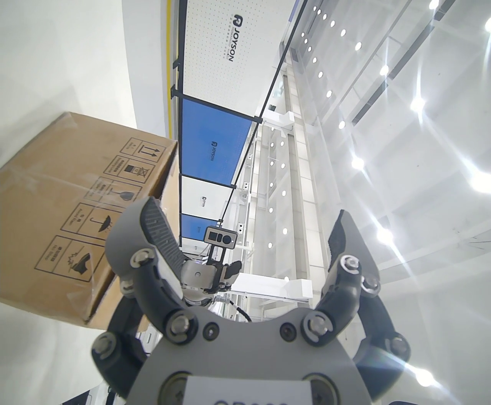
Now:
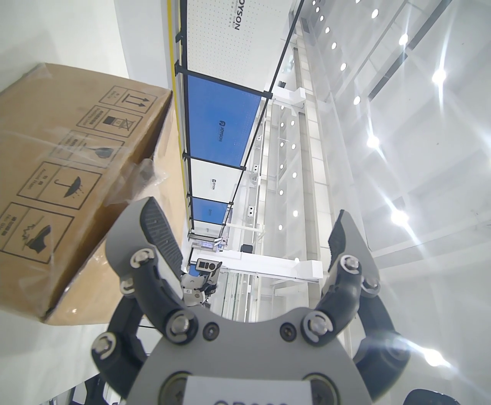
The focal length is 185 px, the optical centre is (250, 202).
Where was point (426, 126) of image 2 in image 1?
[406, 149]
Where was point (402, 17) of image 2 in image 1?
[384, 49]
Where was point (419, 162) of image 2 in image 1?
[401, 183]
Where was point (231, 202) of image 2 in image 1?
[221, 220]
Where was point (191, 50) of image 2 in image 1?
[187, 77]
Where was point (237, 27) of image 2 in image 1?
[231, 58]
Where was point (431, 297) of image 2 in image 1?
[419, 315]
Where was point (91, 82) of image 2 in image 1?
[112, 134]
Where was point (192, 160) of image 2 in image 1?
[183, 177]
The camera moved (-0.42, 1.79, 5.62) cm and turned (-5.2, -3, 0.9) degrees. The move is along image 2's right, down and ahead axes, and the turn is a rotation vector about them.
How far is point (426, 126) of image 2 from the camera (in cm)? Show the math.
In image 1: (406, 149)
Lens distortion: too large to triangulate
Depth by eye ≈ 428.8 cm
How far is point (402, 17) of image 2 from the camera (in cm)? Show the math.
In image 1: (384, 49)
Lens distortion: too large to triangulate
Depth by eye ≈ 428.5 cm
